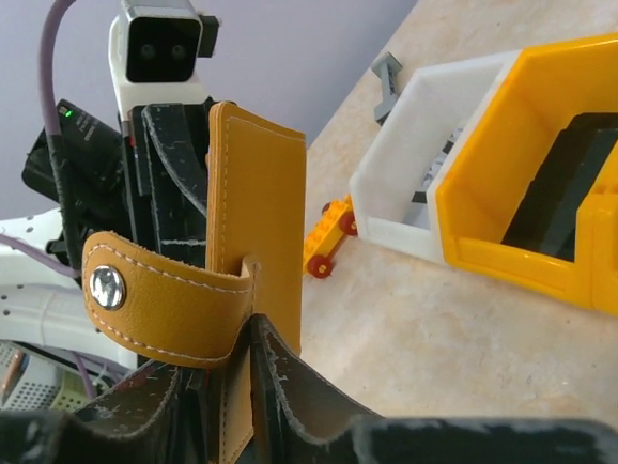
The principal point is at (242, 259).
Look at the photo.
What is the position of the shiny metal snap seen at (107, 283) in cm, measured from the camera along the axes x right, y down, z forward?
-2.7, 0.5, 9.3
